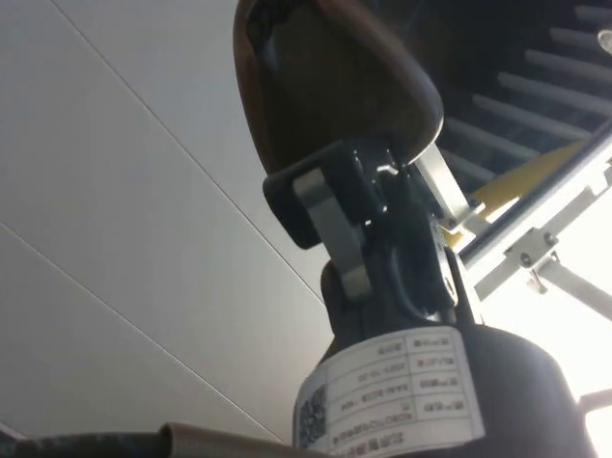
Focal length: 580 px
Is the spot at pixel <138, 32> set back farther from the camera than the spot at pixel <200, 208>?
No.
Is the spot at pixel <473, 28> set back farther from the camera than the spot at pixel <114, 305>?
Yes.
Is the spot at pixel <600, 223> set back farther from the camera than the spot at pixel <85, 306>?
Yes.
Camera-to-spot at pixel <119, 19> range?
Its depth is about 1.19 meters.
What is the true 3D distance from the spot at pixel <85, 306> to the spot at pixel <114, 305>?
approx 0.06 meters
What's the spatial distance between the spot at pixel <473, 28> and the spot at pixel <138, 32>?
Best guess: 1.79 meters.
